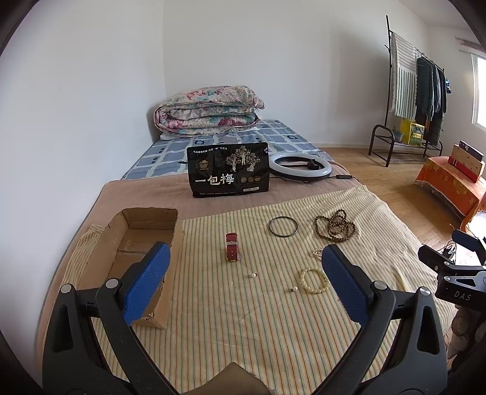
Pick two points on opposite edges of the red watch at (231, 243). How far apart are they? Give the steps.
Physical size ≈ 5.5 cm
Edges: (230, 232), (233, 261)
Apparent size = √((233 - 230)² + (261 - 232)²) = 29 px
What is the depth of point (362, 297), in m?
0.06
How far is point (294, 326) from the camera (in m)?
0.23
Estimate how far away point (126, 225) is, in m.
0.40
